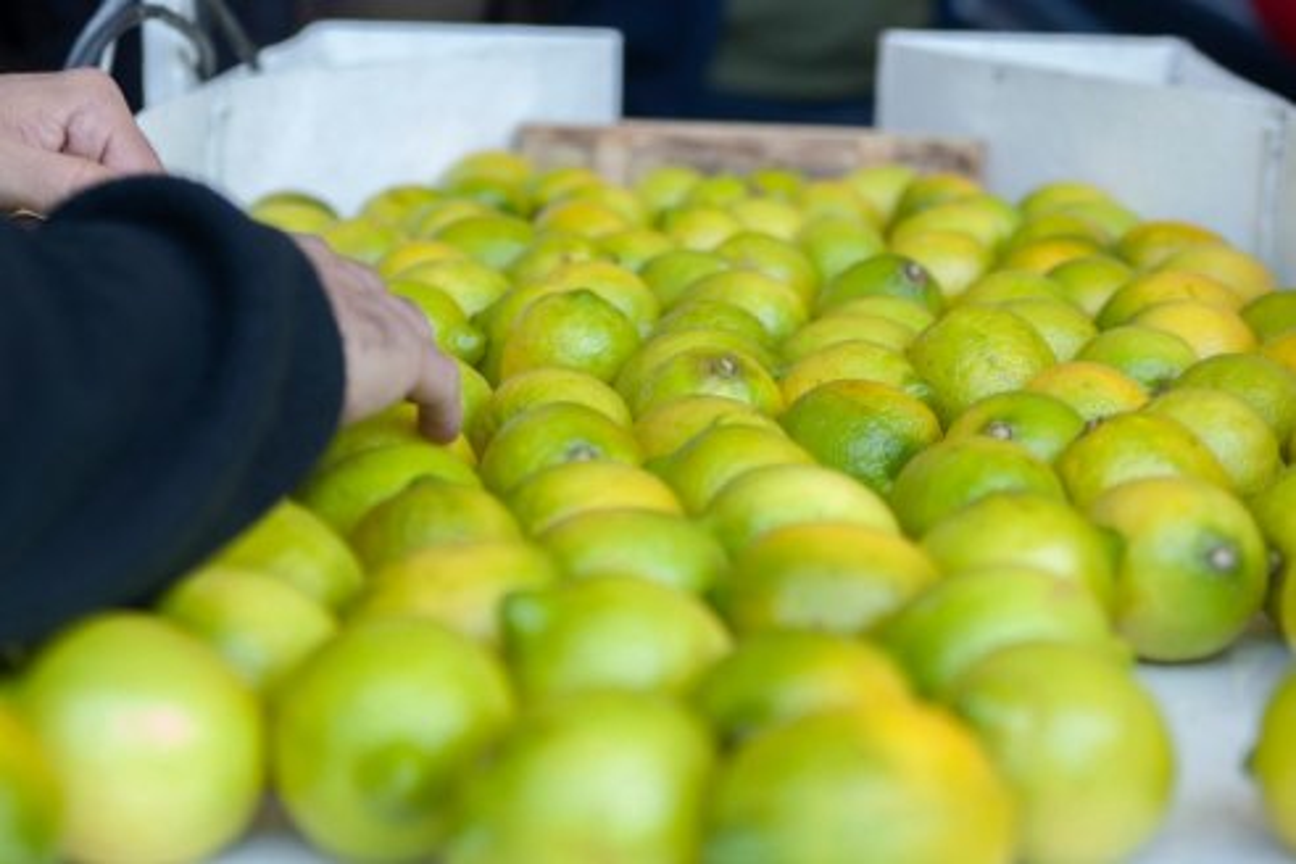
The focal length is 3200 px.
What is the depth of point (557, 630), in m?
0.99
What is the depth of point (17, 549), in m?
0.96
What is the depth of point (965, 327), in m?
1.36
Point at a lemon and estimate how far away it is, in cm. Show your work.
Location: (994, 622)
Edges: (883, 641), (1105, 609)
Size in the image = sqrt((1105 - 883)**2 + (641 - 609)**2) = 224 px
True size ~ 7.0 cm
Depth = focal length * true size / size in the image = 3200 * 7.0 / 224 = 100.0 cm
